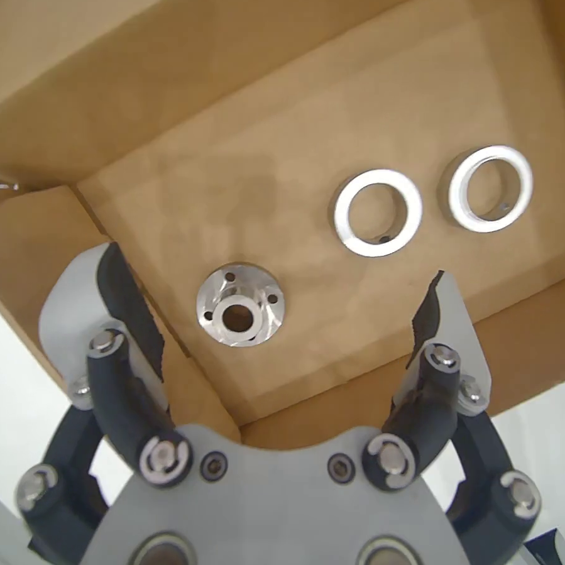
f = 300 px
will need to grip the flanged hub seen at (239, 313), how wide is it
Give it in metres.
0.055 m
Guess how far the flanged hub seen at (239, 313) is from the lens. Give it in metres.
0.187 m
